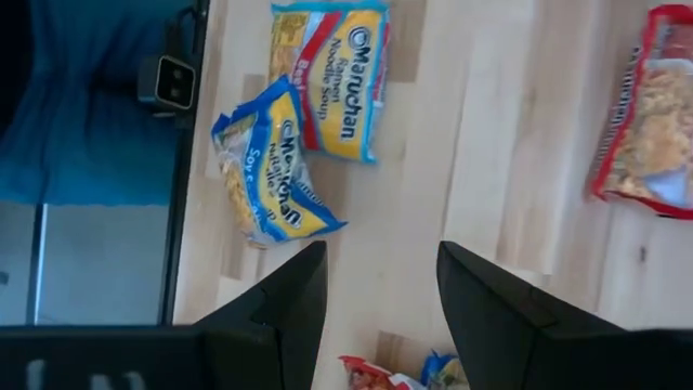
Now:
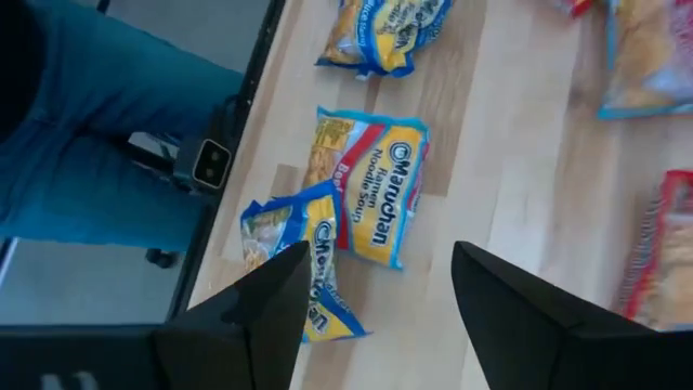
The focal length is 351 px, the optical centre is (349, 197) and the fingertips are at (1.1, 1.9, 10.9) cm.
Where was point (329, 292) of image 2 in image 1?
[301, 189]
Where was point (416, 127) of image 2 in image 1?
[374, 8]
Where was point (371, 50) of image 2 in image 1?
out of view
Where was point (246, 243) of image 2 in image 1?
[220, 156]
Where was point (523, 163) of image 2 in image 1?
[496, 29]
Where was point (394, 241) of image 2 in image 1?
[363, 133]
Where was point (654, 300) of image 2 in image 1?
[628, 155]
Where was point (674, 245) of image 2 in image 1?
[651, 93]
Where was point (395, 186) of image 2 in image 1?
[358, 76]
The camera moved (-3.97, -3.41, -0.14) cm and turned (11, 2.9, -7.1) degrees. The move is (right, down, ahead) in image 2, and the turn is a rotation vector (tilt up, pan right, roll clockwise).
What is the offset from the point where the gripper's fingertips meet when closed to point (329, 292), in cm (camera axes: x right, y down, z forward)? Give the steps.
In image 1: (301, 189)
Lens distortion: small
With the camera's turn undone = (301, 189) rotated by (-11, -2.9, 7.1) degrees = (279, 250)
Disparity in x = 279 − 329 = -50 px
Pixels from centre = 279 − 349 = -70 px
Depth = (focal length × move right − pixels from centre × move ahead) / disparity = (351 × (-3.97) − (-70) × (-0.14)) / (-50) = (-1393.47 − 9.8) / (-50) = -1403.27 / (-50) = 28.1 cm
Right of the camera = (x − centre x) × depth / focal length = (329 − 349) × 28.1 / 351 = -1.6 cm
Down from the camera = (y − centre y) × depth / focal length = (292 − 197) × 28.1 / 351 = 7.6 cm
From the fingertips = (right, down, depth) − fingertips = (-1.6, 7.6, 28.1) − (1.1, 1.9, 10.9) = (-2.7, 5.7, 17.2) cm
If I closed now, would that point be between the fingertips? no
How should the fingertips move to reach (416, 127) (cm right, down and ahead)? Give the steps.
In image 1: (374, 8)
Lens distortion: small
With the camera's turn undone = (374, 8) rotated by (-11, -2.9, 7.1) degrees = (372, 91)
Disparity in x = 372 − 416 = -44 px
Pixels from centre = 372 − 349 = 23 px
Depth = (focal length × move right − pixels from centre × move ahead) / disparity = (351 × (-3.97) − 23 × (-0.14)) / (-44) = (-1393.47 − (-3.22)) / (-44) = -1390.25 / (-44) = 31.6 cm
Right of the camera = (x − centre x) × depth / focal length = (416 − 349) × 31.6 / 351 = 6.0 cm
Down from the camera = (y − centre y) × depth / focal length = (127 − 197) × 31.6 / 351 = -6.3 cm
From the fingertips = (right, down, depth) − fingertips = (6.0, -6.3, 31.6) − (1.1, 1.9, 10.9) = (4.9, -8.2, 20.7) cm
If I closed now, would that point be between the fingertips? no
